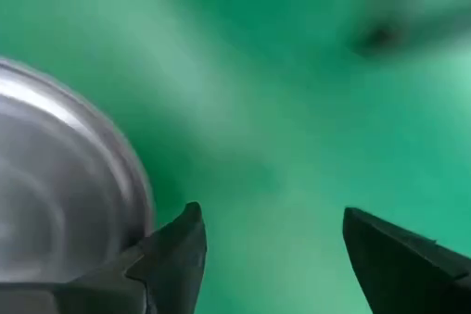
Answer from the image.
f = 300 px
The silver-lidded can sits 76 mm from the gripper's fingertips.
